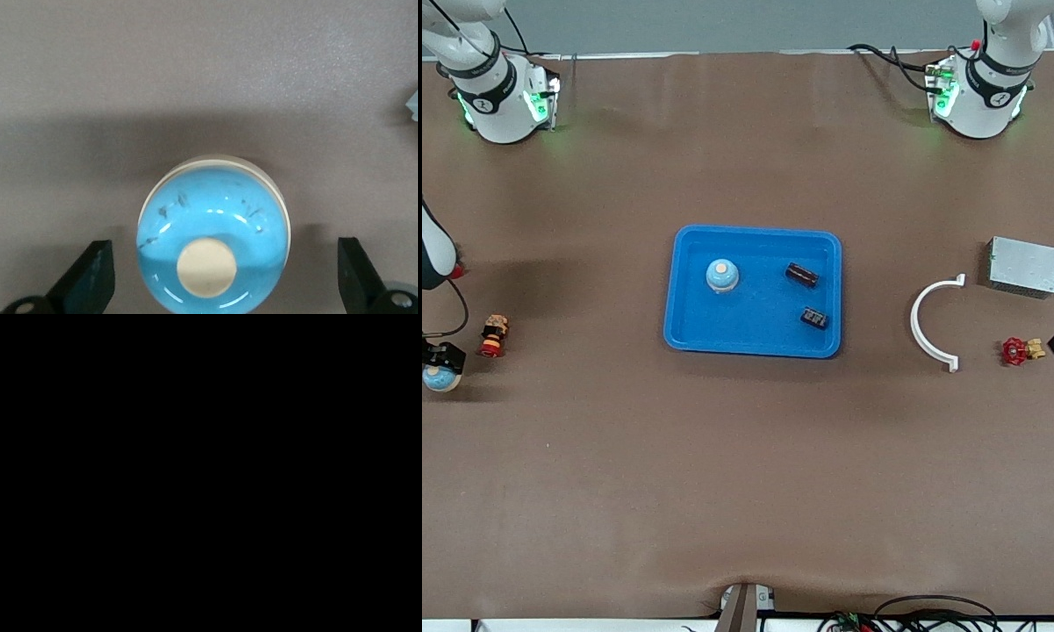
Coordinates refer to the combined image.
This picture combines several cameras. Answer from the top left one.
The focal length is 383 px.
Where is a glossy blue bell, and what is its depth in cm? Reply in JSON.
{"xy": [212, 251], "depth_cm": 12.6}
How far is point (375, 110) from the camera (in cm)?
16.7
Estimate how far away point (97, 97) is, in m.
0.166
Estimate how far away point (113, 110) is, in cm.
16.6
